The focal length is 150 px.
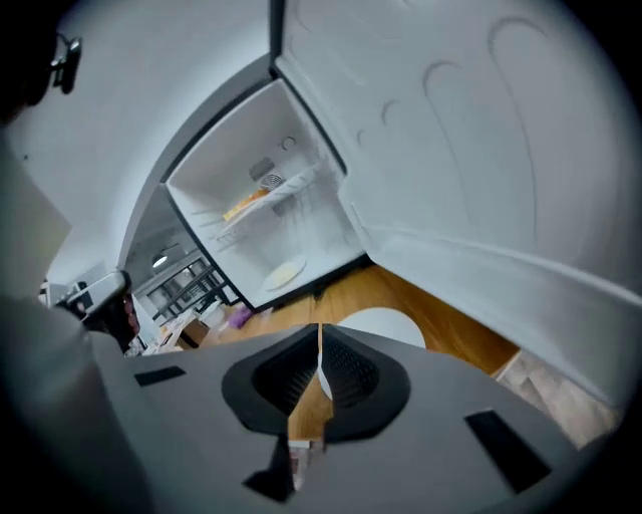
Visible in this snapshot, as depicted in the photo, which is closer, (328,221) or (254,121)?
(254,121)

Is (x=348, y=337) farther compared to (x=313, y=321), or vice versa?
(x=313, y=321)

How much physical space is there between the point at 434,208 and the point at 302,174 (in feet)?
0.896

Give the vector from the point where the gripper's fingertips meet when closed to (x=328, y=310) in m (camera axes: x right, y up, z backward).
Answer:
(0.019, -0.073, -0.212)

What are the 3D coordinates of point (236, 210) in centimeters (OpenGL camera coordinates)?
(-22.5, 11.0, -35.6)

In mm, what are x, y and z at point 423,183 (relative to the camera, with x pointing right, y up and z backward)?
(104, 72, -132)

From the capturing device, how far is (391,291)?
0.267m

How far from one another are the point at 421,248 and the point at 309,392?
0.262m

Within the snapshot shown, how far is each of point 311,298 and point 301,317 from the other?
62 mm

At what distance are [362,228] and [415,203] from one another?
0.089 meters

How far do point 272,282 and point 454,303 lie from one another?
43.4 centimetres

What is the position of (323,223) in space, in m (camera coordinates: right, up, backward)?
(0.002, 0.104, -0.530)

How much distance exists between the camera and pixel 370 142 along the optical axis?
158mm

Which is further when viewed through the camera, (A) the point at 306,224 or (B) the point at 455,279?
(A) the point at 306,224

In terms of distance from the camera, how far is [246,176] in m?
0.459

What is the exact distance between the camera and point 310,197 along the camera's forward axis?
49.7 centimetres

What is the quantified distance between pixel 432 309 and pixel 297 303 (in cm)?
32.2

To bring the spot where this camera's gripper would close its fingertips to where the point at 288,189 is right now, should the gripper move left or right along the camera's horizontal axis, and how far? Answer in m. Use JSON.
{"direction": "left", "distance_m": 0.086}

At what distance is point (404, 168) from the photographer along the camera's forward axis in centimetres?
14.2

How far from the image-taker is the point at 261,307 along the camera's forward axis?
0.403 metres

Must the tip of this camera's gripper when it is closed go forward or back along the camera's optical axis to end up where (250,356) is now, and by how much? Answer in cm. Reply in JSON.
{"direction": "back", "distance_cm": 4.7}

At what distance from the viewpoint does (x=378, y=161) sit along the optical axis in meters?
0.170

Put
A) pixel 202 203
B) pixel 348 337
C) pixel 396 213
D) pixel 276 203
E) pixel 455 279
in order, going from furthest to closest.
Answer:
pixel 276 203
pixel 202 203
pixel 396 213
pixel 455 279
pixel 348 337

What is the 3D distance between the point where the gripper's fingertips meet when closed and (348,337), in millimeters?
30

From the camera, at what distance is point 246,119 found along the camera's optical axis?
0.264 meters

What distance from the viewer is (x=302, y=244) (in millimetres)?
556

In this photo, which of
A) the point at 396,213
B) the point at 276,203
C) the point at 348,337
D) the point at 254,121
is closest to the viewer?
the point at 348,337
